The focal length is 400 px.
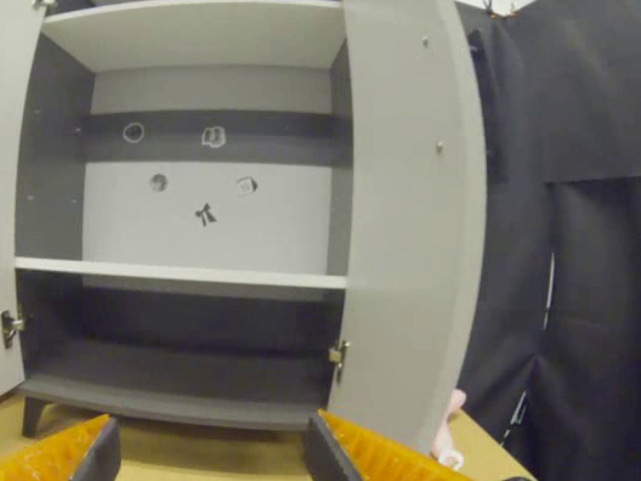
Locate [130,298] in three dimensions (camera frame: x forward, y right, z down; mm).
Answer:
(672, -361, 125)

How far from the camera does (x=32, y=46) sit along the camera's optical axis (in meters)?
0.403

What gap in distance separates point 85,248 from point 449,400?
2.380 feet

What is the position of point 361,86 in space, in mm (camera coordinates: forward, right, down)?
(440, 61, -209)

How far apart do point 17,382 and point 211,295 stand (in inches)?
15.37

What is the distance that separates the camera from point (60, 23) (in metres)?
0.431

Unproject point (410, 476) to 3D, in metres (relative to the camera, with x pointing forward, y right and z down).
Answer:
(0.095, 0.034, 0.077)

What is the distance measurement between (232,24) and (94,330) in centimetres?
71.0

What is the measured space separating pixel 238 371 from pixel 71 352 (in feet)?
0.986

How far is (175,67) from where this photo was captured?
2.293ft

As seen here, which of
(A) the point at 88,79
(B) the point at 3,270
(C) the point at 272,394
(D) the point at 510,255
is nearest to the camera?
(B) the point at 3,270

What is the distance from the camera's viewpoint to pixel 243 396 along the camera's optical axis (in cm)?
49.4

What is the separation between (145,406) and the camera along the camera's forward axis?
41.5 cm

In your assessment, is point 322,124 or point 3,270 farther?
point 322,124

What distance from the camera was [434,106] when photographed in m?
0.261

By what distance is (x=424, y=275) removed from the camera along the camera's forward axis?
274mm

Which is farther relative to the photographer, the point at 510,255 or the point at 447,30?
the point at 510,255

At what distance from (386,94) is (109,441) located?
1.247ft

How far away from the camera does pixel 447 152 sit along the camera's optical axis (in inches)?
9.72

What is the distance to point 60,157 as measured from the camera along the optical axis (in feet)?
1.805

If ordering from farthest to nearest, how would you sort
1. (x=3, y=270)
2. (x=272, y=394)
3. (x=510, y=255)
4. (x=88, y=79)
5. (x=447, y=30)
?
1. (x=510, y=255)
2. (x=88, y=79)
3. (x=272, y=394)
4. (x=3, y=270)
5. (x=447, y=30)

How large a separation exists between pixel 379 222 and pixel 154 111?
22.35 inches

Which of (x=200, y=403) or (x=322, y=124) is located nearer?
(x=200, y=403)
